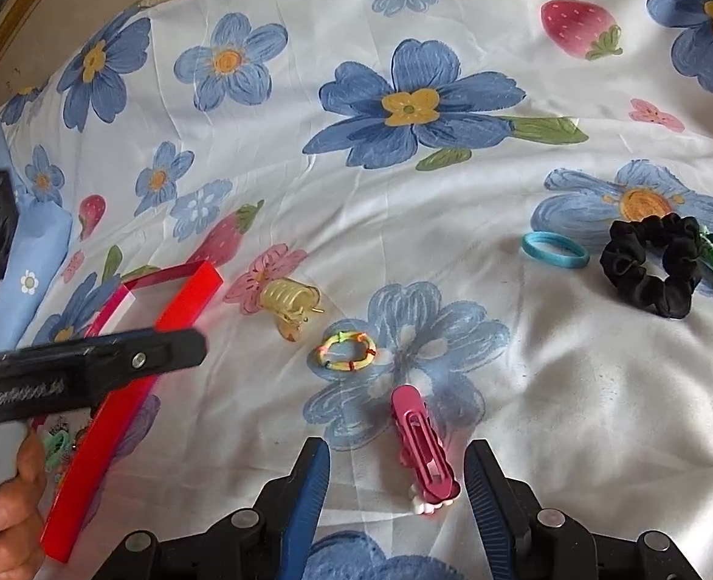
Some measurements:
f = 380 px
[INFO] pixel 218,181 depth estimate: 51 centimeters
[INFO] pixel 71,359 depth estimate: 10 centimeters
[INFO] pixel 539,350 depth estimate: 17 centimeters
[INFO] pixel 605,419 depth estimate: 13 centimeters
[INFO] pixel 341,111 depth estimate: 49 centimeters
